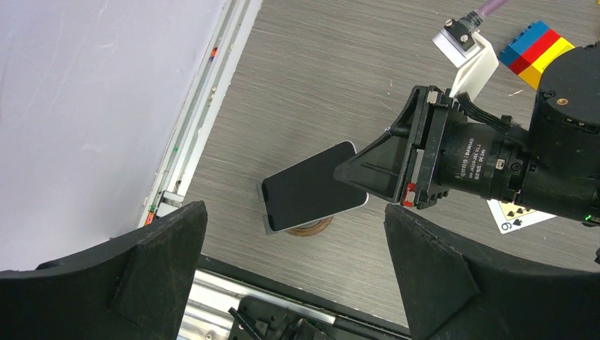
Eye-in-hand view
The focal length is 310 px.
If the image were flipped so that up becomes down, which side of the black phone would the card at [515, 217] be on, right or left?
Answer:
Right
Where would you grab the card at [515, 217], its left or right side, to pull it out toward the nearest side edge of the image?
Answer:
Right
